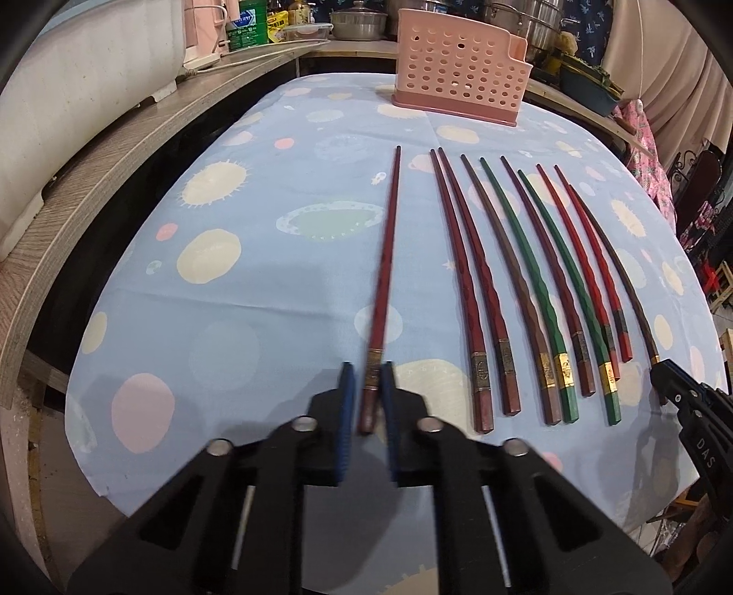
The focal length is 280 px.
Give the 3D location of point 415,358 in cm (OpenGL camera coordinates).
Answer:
(2.3, -3.0, -13.4)

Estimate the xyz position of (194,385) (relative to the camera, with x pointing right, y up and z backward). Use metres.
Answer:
(-0.088, -0.045, -0.119)

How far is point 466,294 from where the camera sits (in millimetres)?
152

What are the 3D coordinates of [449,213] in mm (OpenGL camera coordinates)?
(58, 60, -189)

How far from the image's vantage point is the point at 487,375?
5.01 inches

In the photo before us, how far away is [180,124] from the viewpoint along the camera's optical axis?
18.7cm

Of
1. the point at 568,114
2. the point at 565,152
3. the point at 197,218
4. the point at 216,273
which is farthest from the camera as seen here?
the point at 568,114

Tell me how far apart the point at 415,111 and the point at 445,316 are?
0.296 m

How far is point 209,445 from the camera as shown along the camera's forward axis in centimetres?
6.4

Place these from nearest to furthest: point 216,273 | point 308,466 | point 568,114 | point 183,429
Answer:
point 308,466
point 183,429
point 216,273
point 568,114

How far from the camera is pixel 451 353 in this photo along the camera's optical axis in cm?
13.5

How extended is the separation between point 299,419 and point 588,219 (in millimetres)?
298

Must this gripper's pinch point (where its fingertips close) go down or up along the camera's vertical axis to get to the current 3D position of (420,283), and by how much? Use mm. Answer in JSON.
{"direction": "up", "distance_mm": 42}

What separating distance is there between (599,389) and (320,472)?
165 mm

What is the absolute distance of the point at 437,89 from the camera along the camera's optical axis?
0.289m

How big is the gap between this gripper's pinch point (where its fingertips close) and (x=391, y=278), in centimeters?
5.4

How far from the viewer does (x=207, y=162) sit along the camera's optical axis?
9.00 inches

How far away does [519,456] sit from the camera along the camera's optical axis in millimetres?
60

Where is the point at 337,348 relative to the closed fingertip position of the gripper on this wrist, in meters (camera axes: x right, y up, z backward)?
(-0.014, 0.010, -0.005)

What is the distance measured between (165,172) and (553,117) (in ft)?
2.188

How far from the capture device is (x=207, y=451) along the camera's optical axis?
61mm

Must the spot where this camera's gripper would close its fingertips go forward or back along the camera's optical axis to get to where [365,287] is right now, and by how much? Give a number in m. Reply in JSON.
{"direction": "forward", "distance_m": 0.024}

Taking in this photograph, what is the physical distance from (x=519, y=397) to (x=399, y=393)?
7.0 centimetres

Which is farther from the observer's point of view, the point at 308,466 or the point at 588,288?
the point at 588,288

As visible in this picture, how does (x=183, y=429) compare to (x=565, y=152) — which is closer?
(x=183, y=429)

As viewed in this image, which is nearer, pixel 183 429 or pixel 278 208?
pixel 183 429

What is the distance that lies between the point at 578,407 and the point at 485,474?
10.2 centimetres
